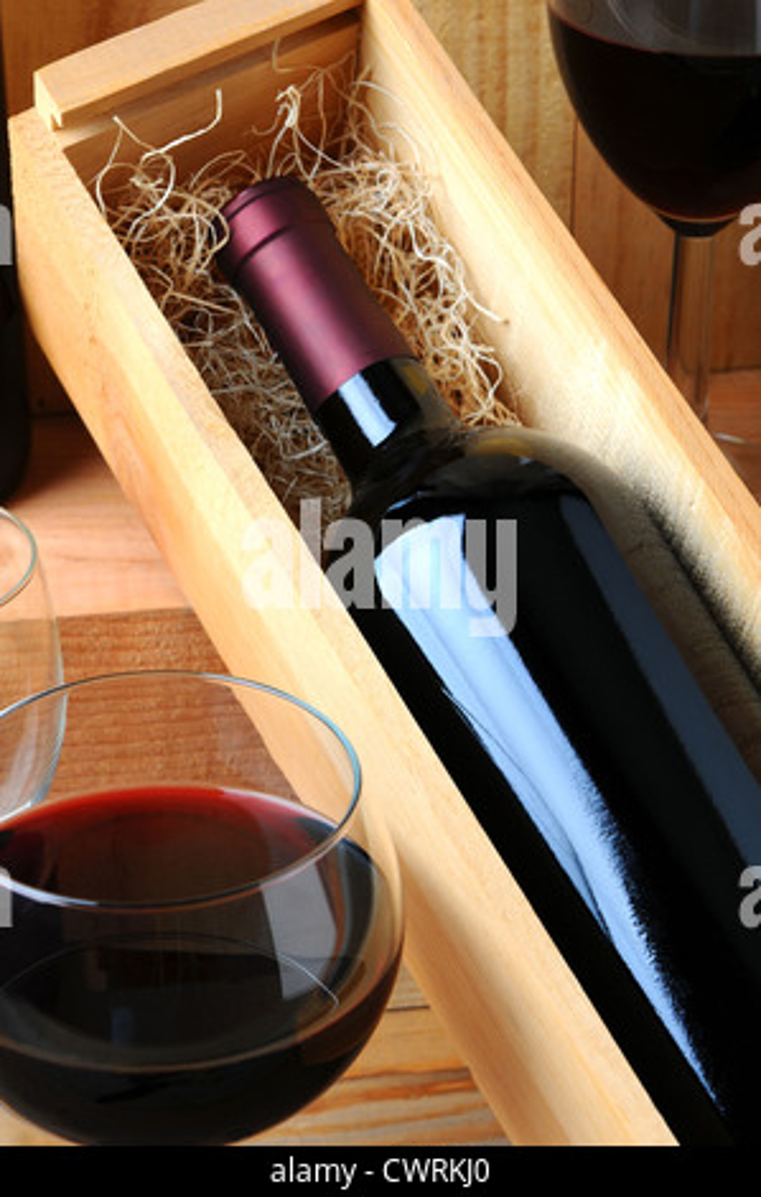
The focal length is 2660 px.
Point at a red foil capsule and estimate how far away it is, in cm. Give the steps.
Position in the image: (304, 289)
Endpoints: (248, 189), (352, 375)
Span in pixels = √((352 − 248)² + (375 − 189)²) = 213 px
Real span ≈ 5.8 cm
Depth = focal length × real span / span in pixels = 2660 × 5.8 / 213 = 72.4 cm
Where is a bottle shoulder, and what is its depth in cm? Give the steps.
Position in the image: (459, 472)
Endpoints: (360, 482), (558, 464)
Span in pixels = √((558 − 360)² + (482 − 464)²) = 199 px
Real span ≈ 5.4 cm
Depth = focal length × real span / span in pixels = 2660 × 5.4 / 199 = 72.2 cm
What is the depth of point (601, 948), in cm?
67.1
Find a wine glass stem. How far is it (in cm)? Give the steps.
Position in the image: (691, 319)
Endpoints: (693, 238), (696, 413)
Span in pixels = √((696 − 693)² + (413 − 238)²) = 175 px
Real span ≈ 5.7 cm
Depth = focal length × real span / span in pixels = 2660 × 5.7 / 175 = 86.6 cm
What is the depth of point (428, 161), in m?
0.82
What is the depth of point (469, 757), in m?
0.69
